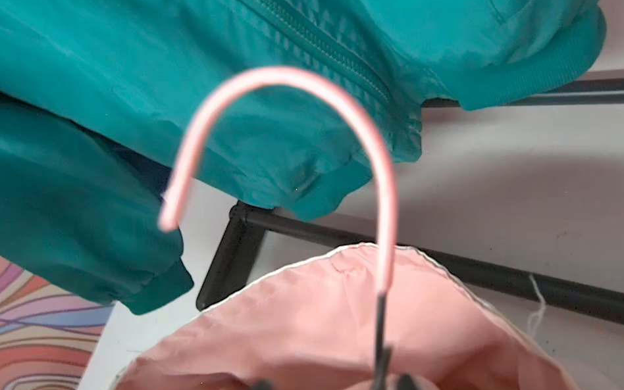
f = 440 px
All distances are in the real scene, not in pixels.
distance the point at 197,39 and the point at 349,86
98 mm

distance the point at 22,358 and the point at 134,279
451 mm

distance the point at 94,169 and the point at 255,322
157 mm

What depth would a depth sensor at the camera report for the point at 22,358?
726 mm

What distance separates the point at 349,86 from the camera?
283 mm

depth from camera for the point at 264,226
543 mm

